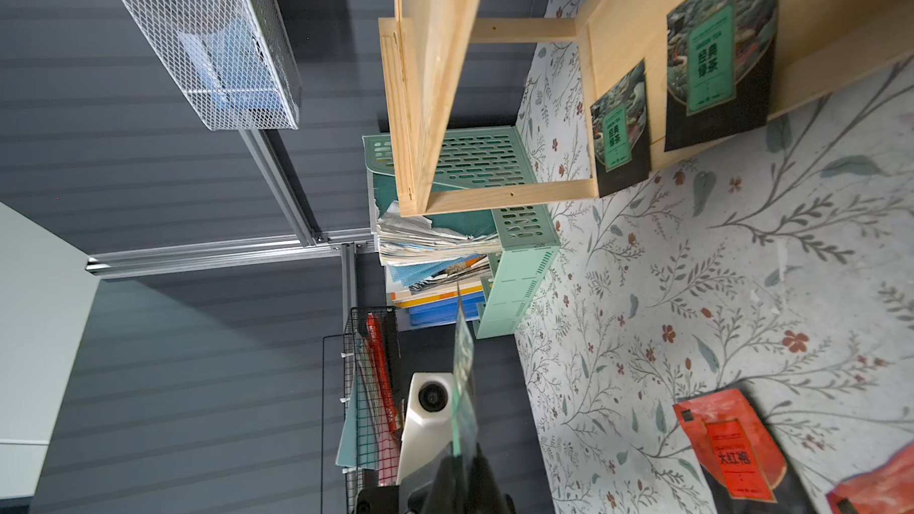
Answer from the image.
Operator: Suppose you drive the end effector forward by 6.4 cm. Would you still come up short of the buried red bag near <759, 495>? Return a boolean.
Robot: true
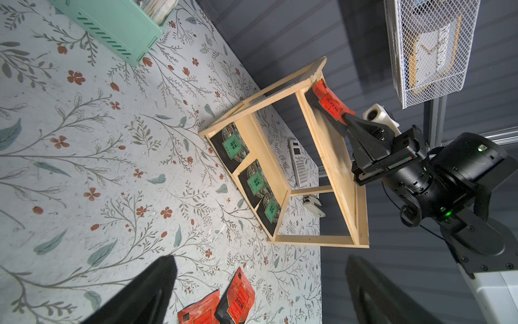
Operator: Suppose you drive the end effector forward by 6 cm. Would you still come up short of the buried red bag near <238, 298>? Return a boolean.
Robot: true
